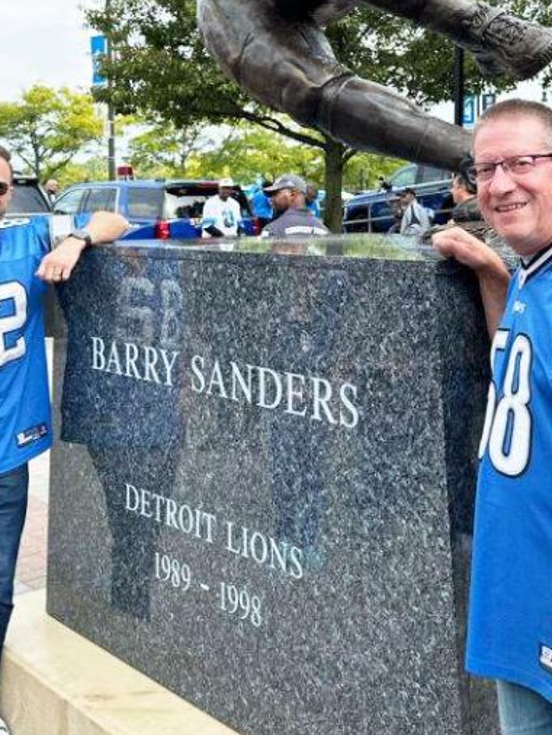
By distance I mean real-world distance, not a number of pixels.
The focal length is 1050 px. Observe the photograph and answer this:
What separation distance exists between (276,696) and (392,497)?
78 centimetres

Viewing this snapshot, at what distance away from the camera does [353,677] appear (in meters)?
2.65

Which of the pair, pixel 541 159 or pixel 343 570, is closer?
pixel 541 159

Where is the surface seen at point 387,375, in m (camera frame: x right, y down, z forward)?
(0.25, 0.02, 2.39)

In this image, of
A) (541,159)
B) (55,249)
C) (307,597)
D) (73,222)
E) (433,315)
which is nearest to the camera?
(541,159)

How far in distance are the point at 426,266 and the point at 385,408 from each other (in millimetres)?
365

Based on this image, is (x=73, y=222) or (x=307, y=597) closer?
(x=307, y=597)

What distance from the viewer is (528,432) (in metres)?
1.79

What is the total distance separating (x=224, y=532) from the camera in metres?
2.98

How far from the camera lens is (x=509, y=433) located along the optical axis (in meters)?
1.83

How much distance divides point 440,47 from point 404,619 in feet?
54.0

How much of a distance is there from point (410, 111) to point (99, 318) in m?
1.20

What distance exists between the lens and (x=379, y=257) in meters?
2.35

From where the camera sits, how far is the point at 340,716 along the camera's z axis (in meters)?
2.71

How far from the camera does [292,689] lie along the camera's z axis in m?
2.84

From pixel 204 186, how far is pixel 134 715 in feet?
43.3

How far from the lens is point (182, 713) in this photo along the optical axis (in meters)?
3.15

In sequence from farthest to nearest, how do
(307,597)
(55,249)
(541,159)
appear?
1. (55,249)
2. (307,597)
3. (541,159)

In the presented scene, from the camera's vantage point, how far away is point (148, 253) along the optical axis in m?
3.11

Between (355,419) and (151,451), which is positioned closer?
(355,419)

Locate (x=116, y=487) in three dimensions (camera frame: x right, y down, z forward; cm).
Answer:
(-50, 37, 341)

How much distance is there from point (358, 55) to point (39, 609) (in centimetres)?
1572

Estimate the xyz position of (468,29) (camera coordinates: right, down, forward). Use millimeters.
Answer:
(607, -1064, 3179)
